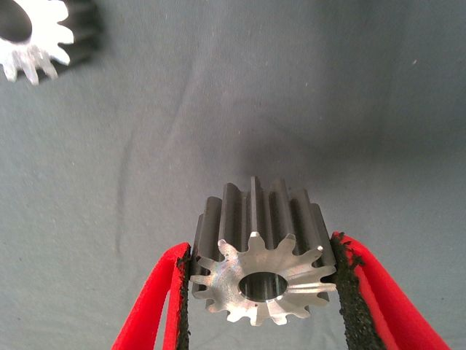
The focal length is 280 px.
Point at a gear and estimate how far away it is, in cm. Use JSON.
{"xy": [256, 278], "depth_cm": 9.6}
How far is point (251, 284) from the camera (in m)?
0.10
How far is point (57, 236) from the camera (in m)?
0.17
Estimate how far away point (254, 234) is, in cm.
7.9
